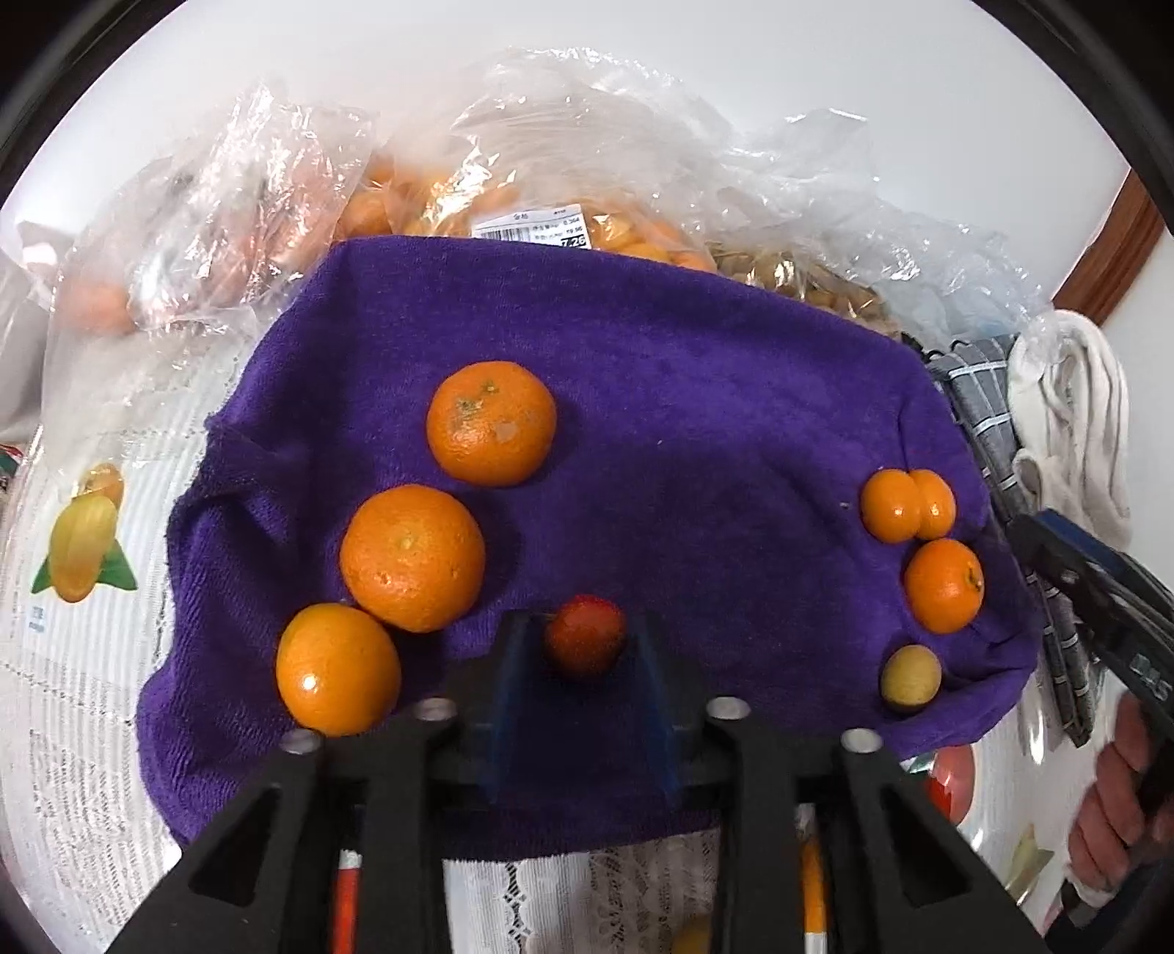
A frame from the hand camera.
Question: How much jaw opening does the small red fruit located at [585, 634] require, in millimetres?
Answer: roughly 20 millimetres

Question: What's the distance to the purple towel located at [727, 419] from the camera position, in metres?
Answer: Looks like 0.187 metres.

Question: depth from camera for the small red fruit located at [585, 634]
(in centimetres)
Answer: That's 11.4 centimetres.

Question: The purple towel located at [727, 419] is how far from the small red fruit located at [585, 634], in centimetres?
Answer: Best guess: 12.0 centimetres.

